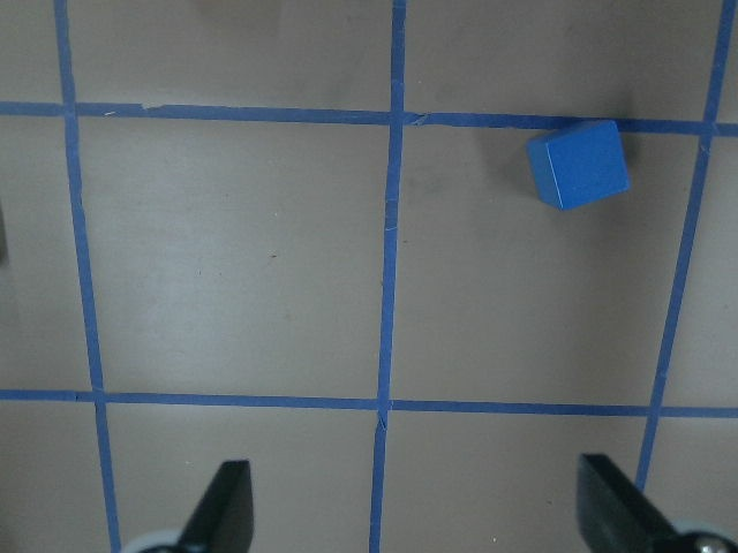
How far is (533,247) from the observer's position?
43.1 centimetres

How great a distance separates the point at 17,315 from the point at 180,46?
0.26 metres

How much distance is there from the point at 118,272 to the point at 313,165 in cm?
18.2

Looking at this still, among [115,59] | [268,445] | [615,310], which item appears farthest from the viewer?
[268,445]

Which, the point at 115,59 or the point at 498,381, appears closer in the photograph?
the point at 115,59

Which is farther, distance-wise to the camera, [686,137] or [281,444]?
[281,444]

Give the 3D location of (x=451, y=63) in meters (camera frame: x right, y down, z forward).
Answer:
(0.059, -0.157, 0.395)

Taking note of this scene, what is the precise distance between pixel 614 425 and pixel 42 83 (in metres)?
0.54

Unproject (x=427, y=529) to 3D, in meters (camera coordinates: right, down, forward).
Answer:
(0.052, 0.236, 0.499)

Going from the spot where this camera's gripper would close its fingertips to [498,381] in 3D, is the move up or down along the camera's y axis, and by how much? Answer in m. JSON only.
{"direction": "down", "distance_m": 0.033}

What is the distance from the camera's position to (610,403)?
0.47 metres

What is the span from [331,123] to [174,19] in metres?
0.13

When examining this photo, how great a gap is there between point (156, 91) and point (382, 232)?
7.86 inches

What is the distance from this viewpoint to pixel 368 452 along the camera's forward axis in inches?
18.82

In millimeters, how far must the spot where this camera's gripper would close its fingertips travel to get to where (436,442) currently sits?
332

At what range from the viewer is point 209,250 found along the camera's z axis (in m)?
0.43

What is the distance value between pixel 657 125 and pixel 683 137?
0.075 feet

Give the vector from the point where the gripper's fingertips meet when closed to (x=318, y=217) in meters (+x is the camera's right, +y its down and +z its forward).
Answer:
(-0.053, -0.105, 0.264)

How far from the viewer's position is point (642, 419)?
1.545ft

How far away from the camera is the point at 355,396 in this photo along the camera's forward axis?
0.46m

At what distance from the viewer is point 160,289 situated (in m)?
0.44

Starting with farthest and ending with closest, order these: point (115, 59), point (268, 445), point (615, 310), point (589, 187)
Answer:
1. point (268, 445)
2. point (615, 310)
3. point (115, 59)
4. point (589, 187)

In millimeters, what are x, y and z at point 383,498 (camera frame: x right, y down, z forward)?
(11, 203, 490)

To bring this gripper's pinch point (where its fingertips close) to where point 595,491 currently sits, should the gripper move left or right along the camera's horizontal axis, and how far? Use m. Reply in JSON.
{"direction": "right", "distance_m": 0.044}

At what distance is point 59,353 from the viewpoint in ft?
1.49

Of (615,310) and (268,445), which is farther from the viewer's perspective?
(268,445)

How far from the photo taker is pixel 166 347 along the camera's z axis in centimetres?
45.2
